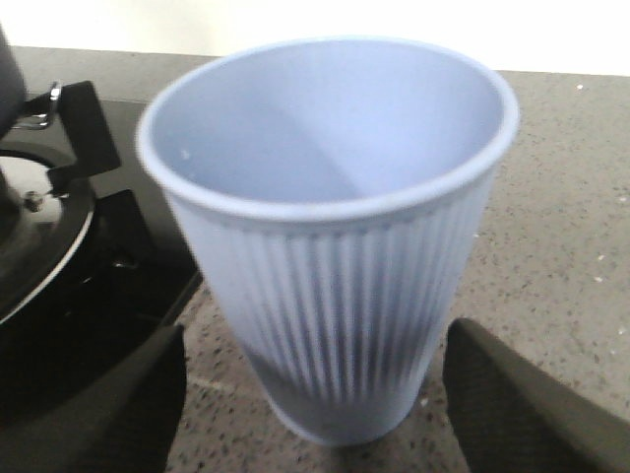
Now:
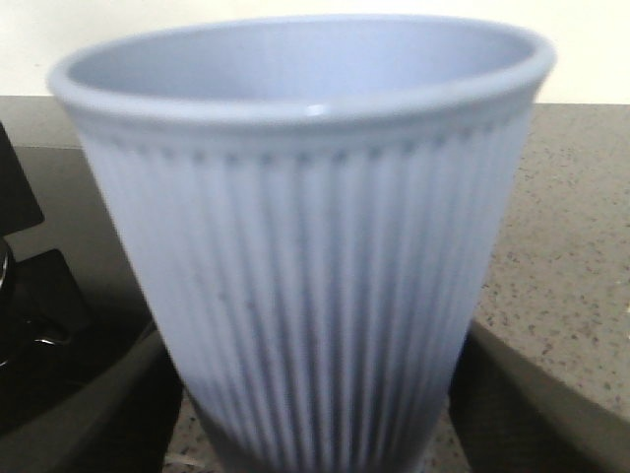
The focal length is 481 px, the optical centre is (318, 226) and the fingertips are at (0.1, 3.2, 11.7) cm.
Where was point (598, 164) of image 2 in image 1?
[600, 133]
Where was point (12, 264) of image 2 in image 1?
[96, 205]
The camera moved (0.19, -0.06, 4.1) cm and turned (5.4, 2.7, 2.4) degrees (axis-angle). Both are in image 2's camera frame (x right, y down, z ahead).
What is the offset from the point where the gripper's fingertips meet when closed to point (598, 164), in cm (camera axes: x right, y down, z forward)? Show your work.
Same point in image 1: (600, 133)
Lens distortion: small
With the camera's turn undone = (600, 133) rotated by (-5.4, -2.7, -2.4) degrees = (564, 170)
Parallax in x = 564 − 598 = -34 px
Pixels from centre = 564 − 318 = 246 px
Depth = (focal length × move right − pixels from centre × move ahead) ÷ parallax = (481 × 0.19 − 246 × 4.1) ÷ (-34) = (91.39 − 1008.6) ÷ (-34) = -917.21 ÷ (-34) = 27.0 cm
Right of the camera ≈ 15.5 cm
Down from the camera ≈ -3.5 cm
Offset = (right, down, depth) − fingertips = (15.5, -3.5, 27.0) − (0.1, 3.2, 11.7) = (15.4, -6.7, 15.3) cm
Between the fingers? no
